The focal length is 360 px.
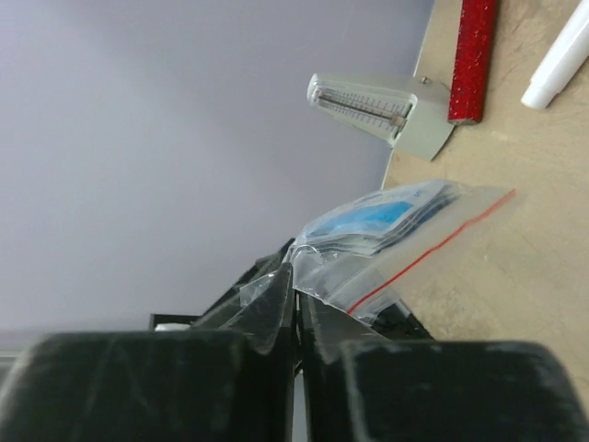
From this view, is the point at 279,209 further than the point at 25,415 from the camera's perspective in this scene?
Yes

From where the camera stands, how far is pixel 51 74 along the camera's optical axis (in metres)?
0.54

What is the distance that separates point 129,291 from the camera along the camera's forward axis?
27.91 inches

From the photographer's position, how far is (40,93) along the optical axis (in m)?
0.55

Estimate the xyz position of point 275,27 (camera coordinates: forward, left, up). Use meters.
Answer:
(0.592, 0.043, 0.328)

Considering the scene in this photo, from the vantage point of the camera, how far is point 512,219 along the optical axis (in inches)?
15.74

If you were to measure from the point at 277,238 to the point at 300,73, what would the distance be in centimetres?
31.7

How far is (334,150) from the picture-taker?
0.70 m

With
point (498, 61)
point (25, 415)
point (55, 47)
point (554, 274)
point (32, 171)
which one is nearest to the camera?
point (25, 415)

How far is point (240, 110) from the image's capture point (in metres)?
0.63

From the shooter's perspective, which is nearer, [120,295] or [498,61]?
[498,61]

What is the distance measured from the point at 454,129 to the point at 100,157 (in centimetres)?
56.2

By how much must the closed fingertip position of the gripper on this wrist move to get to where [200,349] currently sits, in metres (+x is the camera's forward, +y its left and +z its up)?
(-0.116, 0.008, 0.007)

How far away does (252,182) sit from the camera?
0.68 m

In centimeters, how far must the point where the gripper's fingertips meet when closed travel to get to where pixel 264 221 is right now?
57.6

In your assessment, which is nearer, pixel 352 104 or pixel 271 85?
pixel 352 104

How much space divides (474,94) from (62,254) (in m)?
0.71

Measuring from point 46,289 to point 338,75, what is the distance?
64.2cm

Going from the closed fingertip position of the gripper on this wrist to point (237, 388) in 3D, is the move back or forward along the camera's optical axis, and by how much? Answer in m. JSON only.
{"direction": "back", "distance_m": 0.115}

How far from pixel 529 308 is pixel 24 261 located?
0.78 metres

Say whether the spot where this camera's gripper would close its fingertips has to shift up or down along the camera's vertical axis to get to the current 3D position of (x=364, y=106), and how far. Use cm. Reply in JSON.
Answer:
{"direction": "up", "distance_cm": 18.2}

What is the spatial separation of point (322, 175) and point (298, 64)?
205mm

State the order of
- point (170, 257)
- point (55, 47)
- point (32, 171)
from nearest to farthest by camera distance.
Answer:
point (55, 47) < point (32, 171) < point (170, 257)

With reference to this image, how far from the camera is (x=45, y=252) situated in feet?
2.11

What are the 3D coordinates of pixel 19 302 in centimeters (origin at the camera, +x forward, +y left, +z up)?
(66.6, 52.5, -14.1)

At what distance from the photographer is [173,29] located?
0.56 m

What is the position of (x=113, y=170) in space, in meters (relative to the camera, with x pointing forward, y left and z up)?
(0.618, 0.323, 0.096)
